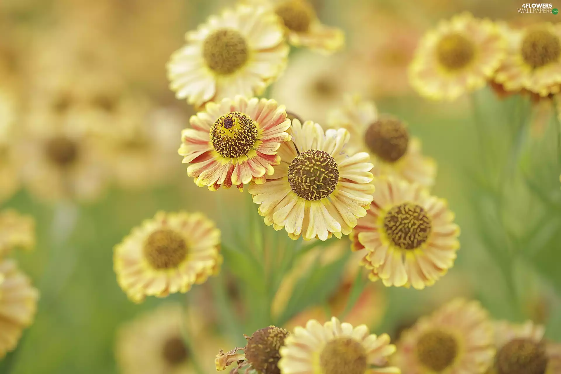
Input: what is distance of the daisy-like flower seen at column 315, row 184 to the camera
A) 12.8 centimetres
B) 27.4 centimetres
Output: B)
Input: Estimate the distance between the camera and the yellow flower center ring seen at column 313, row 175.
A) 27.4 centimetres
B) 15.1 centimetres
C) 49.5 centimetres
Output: A)
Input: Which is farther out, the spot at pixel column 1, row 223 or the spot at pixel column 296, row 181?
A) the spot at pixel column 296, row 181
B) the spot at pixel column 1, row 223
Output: B)
